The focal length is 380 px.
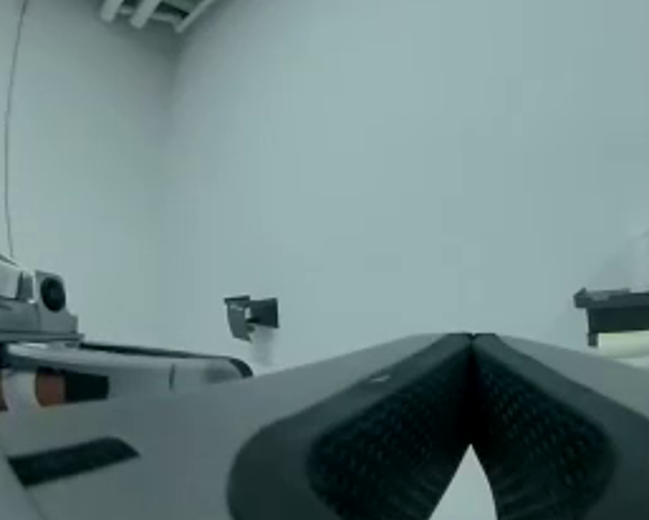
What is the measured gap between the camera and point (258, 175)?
1491mm

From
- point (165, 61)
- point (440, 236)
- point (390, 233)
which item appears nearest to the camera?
point (440, 236)

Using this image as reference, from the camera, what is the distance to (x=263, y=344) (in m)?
1.481

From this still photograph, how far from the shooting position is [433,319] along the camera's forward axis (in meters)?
0.903

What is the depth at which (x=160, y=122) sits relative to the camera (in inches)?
92.99

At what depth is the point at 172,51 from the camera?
2397 mm

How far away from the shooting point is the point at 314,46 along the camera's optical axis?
124.9 centimetres

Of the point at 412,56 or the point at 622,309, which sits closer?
the point at 622,309

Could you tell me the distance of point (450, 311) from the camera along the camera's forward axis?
0.864 metres

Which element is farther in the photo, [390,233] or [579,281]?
[390,233]

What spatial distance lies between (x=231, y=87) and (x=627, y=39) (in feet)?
5.422

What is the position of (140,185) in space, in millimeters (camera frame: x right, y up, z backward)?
(-1084, 374, -2297)

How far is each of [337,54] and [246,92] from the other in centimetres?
58.8

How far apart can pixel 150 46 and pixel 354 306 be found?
2.248 m

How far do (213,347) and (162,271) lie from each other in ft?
2.351

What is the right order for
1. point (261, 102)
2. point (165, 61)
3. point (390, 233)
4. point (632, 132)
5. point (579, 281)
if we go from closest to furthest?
point (632, 132), point (579, 281), point (390, 233), point (261, 102), point (165, 61)

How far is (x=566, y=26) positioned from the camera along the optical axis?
0.579m

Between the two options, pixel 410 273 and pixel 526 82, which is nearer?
pixel 526 82

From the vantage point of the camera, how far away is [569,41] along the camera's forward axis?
58.1cm

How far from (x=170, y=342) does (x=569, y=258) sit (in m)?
2.098

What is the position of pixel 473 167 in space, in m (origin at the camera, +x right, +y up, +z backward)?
(0.322, 0.197, -0.789)

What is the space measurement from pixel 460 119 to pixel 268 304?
914 millimetres

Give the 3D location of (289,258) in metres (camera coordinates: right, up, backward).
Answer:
(-0.115, 0.003, -1.336)
